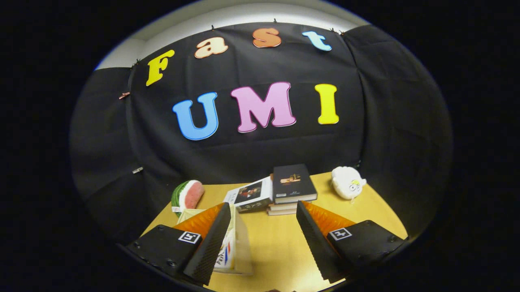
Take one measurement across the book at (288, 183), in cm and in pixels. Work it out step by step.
Physical size ~ 16.7 cm
Opposite edges: (272, 185), (311, 181)
Size in the image = sqrt((311 - 272)**2 + (185 - 181)**2) = 39 px
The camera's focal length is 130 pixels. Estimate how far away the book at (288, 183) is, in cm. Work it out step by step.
Depth = focal length * physical size / size in the image = 130 * 16.7 / 39 = 55.7 cm
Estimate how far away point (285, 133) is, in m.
0.809
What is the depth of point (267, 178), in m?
0.621
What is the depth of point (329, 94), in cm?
72.6
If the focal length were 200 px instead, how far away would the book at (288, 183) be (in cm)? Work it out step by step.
Depth = focal length * physical size / size in the image = 200 * 16.7 / 39 = 85.6 cm
